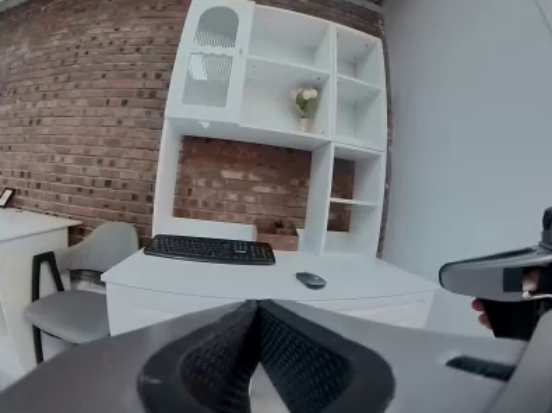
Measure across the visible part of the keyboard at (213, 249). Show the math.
Physical size: about 43.3 cm
Endpoints: (149, 244), (273, 255)
Apparent size = sqrt((273 - 149)^2 + (255 - 244)^2) = 124 px
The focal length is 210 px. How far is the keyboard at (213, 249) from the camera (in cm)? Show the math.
Depth = focal length * physical size / apparent size = 210 * 43.3 / 124 = 73.3 cm
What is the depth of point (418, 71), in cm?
103.3
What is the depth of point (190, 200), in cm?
110.4
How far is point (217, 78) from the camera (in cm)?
79.2
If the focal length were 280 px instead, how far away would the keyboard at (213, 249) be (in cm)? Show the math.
Depth = focal length * physical size / apparent size = 280 * 43.3 / 124 = 97.8 cm
